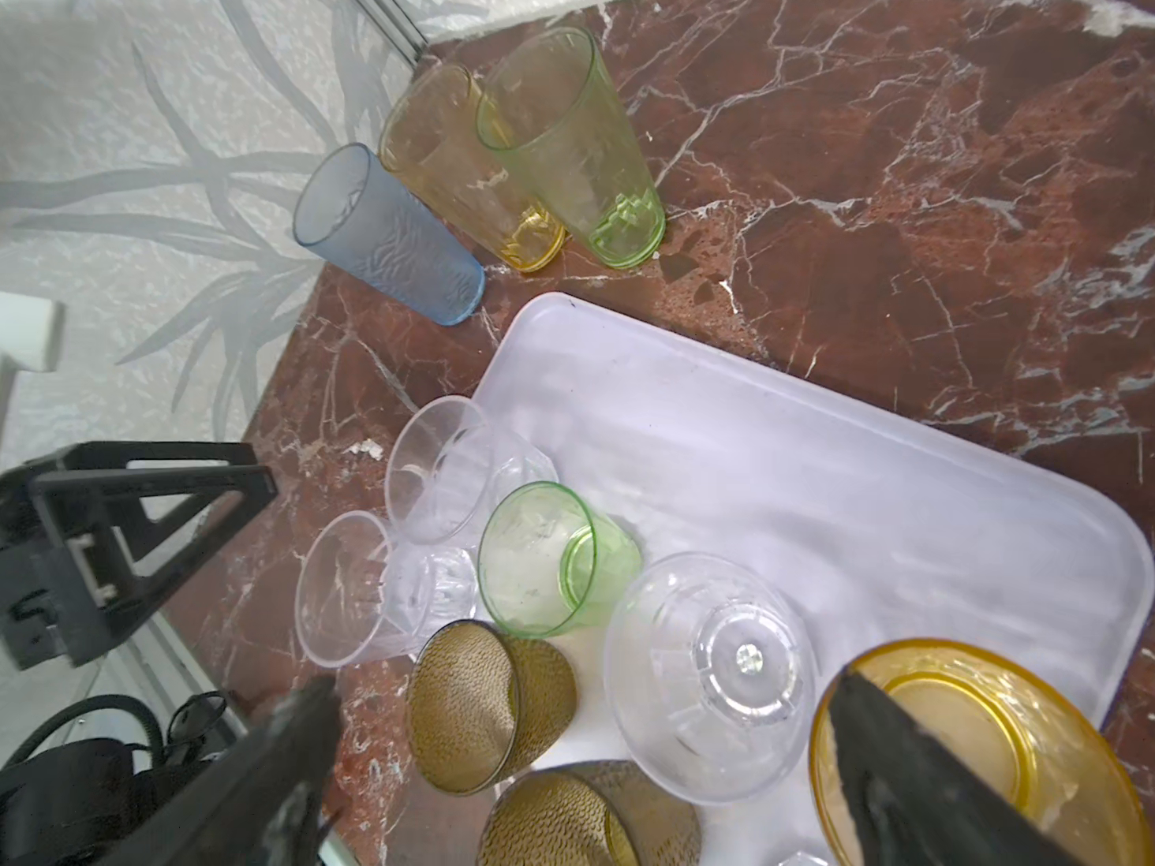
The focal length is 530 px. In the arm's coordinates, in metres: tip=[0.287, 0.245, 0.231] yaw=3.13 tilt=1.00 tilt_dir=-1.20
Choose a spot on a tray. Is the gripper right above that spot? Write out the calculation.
Tray: pixel (902, 528)
Spot straight below the gripper: (800, 678)
Gap right in the picture ~ 0.057 m
Gap up in the picture ~ 0.064 m
Picture right, in the arm's axes = (cos(yaw), sin(yaw)) = (cos(3.13), sin(3.13)) = (-1.000, 0.012)
Picture up, in the arm's axes = (-sin(yaw), cos(yaw)) = (-0.012, -1.000)
Move = gap right * picture right + gap up * picture up = 0.057 * (-1.000, 0.012) + 0.064 * (-0.012, -1.000) = (-0.058, -0.063) m
New position = tip + move = (0.287, 0.245) + (-0.058, -0.063) = (0.229, 0.182) m
Distance to move = sqrt((-0.058)**2 + (-0.063)**2) = 0.086 m
Lined up (within 0.02 m)? 0.086 >= 0.02, so no
